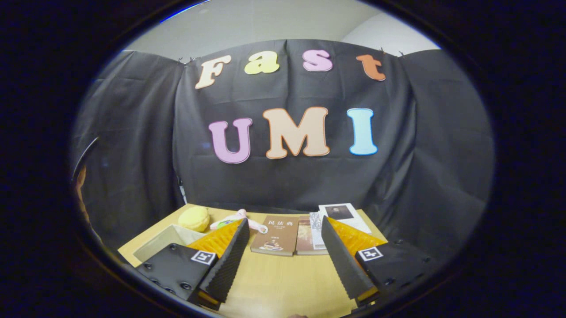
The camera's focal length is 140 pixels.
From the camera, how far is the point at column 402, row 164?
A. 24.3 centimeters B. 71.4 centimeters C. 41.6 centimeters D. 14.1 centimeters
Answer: B. 71.4 centimeters
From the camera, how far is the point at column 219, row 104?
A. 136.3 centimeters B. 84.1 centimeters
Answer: B. 84.1 centimeters
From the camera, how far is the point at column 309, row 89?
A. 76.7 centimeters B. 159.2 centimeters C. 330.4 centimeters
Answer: A. 76.7 centimeters
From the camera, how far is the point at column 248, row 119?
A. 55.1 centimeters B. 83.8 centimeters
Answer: B. 83.8 centimeters
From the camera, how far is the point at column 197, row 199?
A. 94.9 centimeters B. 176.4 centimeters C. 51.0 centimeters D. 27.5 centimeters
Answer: A. 94.9 centimeters
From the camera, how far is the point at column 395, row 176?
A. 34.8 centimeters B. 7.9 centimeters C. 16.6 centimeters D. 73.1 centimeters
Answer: D. 73.1 centimeters
